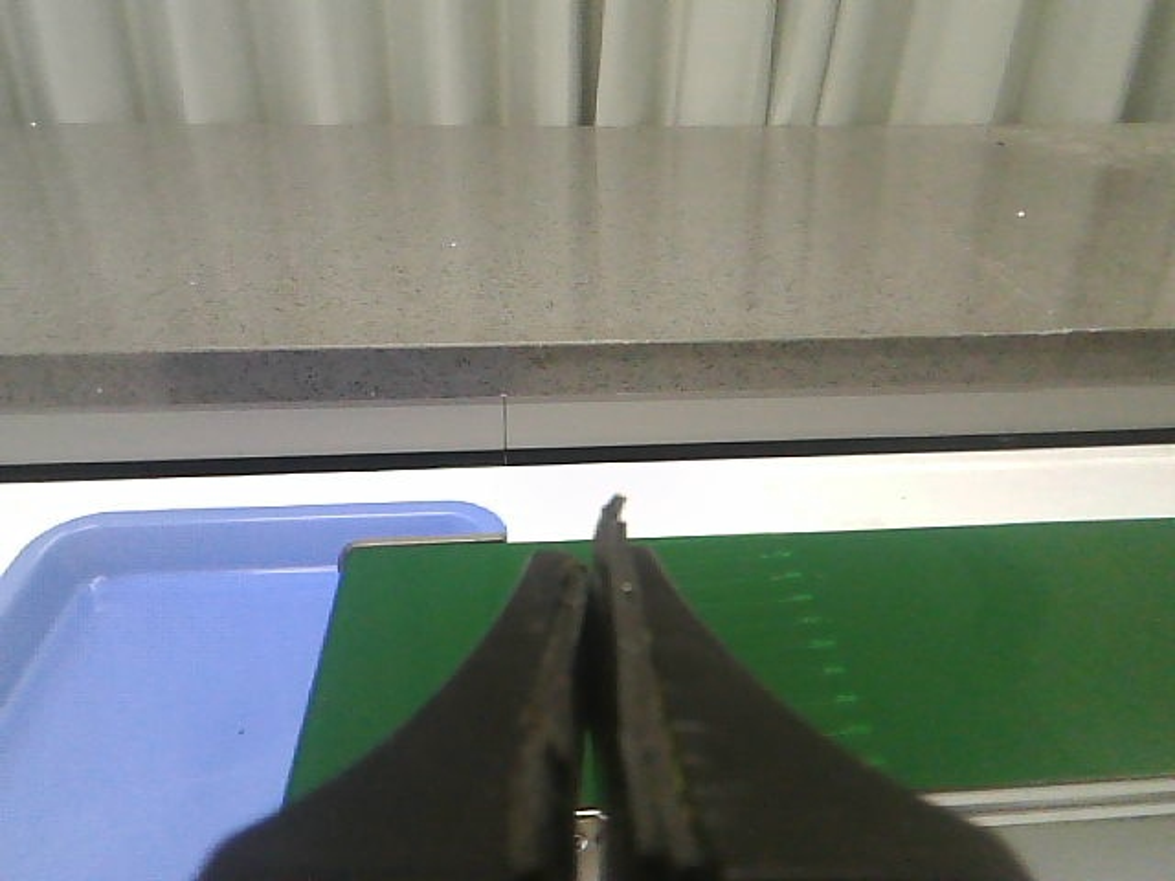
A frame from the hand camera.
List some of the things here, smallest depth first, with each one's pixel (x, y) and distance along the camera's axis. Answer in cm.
1. green board: [964, 657]; 36.7 cm
2. blue plastic tray: [156, 669]; 44.7 cm

